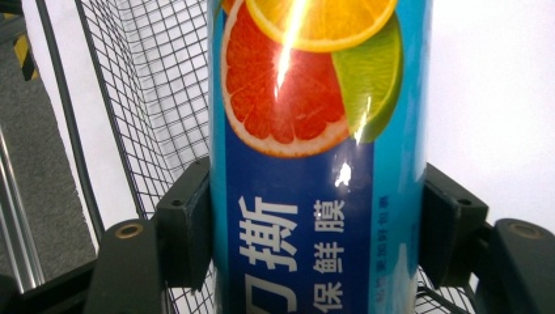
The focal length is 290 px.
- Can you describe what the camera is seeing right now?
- A black gripper is holding a shiny blue package with citrus fruit pictures and white Chinese writing on it. Behind it are a wire mesh basket and a plain white surface. On the left there is a grey floor, a metal bar and a bit of yellow-and-black marking.
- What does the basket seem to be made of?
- Metal wire
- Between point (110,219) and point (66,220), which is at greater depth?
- Point (66,220)
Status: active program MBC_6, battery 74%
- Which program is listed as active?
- The active program is MBC_6.
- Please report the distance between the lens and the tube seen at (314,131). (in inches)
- Approximately 2.3 in
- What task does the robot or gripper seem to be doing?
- Picking or placing a packaged item at a wire basket
